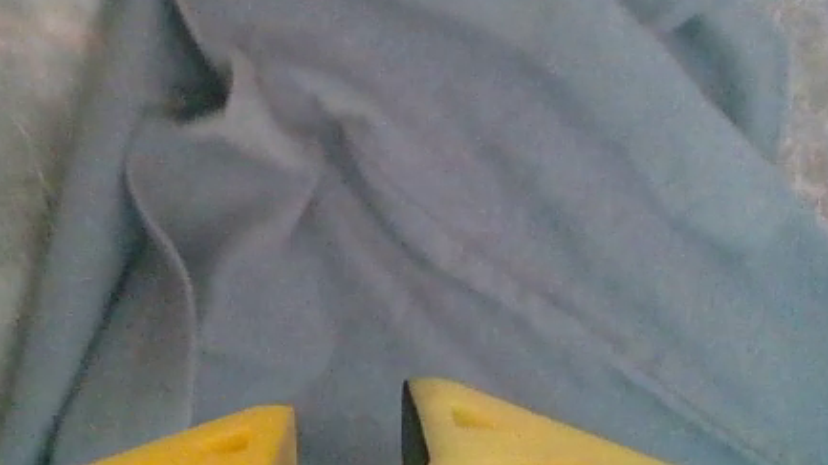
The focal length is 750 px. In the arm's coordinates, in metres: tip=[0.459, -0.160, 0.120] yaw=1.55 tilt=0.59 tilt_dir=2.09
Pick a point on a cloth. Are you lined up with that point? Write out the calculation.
Cloth: at (463, 178)
Where the gripper would land: (150, 239)
Gap right in the picture ≈ 0.089 m
Gap up in the picture ≈ 0.005 m
Picture right, in the arm's axes = (cos(yaw), sin(yaw)) = (cos(1.55), sin(1.55)) = (0.021, 1.000)
Picture up, in the arm's axes = (-sin(yaw), cos(yaw)) = (-1.000, 0.021)
Move = gap right × picture right + gap up × picture up = 0.089 × (0.021, 1.000) + 0.005 × (-1.000, 0.021) = (-0.003, 0.089) m
Goal = tip + move = (0.459, -0.160) + (-0.003, 0.089) = (0.456, -0.071) m
Distance to move = √((-0.003)² + 0.089²) = 0.089 m
Lined up (within 0.02 m)? 0.089 ≥ 0.02, so no
